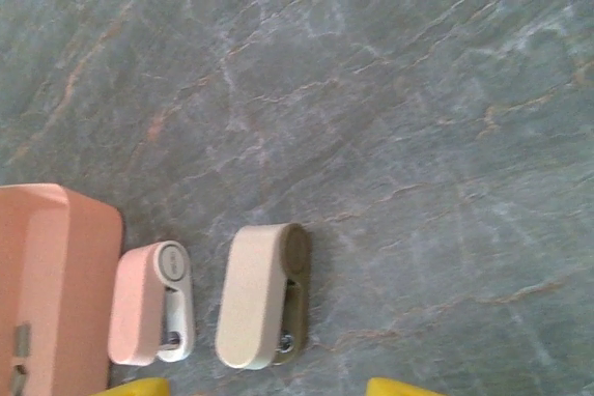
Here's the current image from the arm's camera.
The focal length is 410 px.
the beige stapler seen at (263, 320) span: 60mm
measured distance the beige stapler seen at (263, 320) to the pink tray seen at (39, 254): 230mm
viewer distance to the pink tray seen at (39, 254): 312mm
true width of the beige stapler seen at (263, 320): 40mm
distance from camera to the beige stapler seen at (263, 320): 163mm
